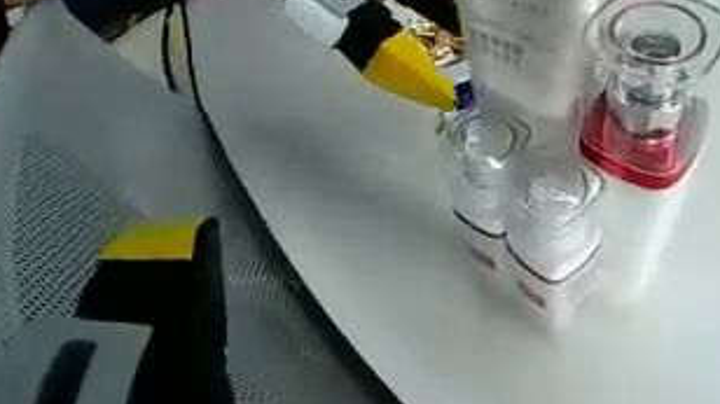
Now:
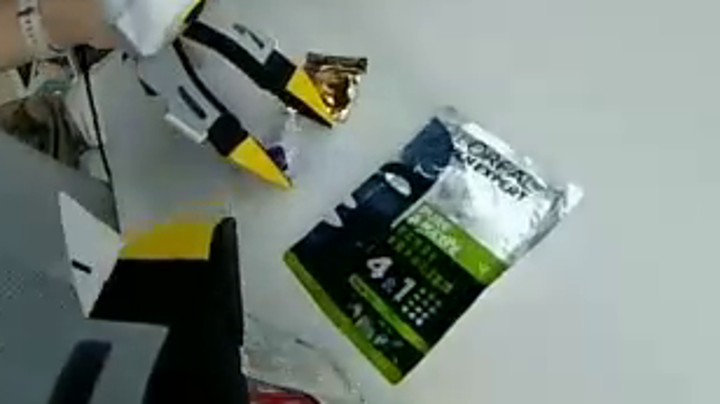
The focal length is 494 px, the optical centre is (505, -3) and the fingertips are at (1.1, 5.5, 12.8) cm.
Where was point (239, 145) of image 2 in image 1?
[390, 39]
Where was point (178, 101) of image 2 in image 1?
out of view
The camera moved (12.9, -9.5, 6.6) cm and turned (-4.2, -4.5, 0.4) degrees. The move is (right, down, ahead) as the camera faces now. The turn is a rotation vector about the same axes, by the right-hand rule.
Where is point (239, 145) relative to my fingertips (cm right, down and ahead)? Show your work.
Match in image 1: (390, 39)
Lens distortion: too large to triangulate
Depth ≈ 28.0 cm
Right of the camera ≈ -17.5 cm
Down from the camera ≈ 9.7 cm
From the fingertips = (right, down, depth) - fingertips = (-17.5, 9.7, 28.0) - (1.1, 5.5, 12.8) = (-18.6, 4.2, 15.2) cm
Between the fingers? no
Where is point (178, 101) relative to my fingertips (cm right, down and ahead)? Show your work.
Match in image 1: out of view, so can't triangulate
Depth ≈ 26.2 cm
Right of the camera ≈ -21.0 cm
Down from the camera ≈ 6.7 cm
From the fingertips = (right, down, depth) - fingertips = (-21.0, 6.7, 26.2) - (1.1, 5.5, 12.8) = (-22.1, 1.2, 13.4) cm
Between the fingers? no
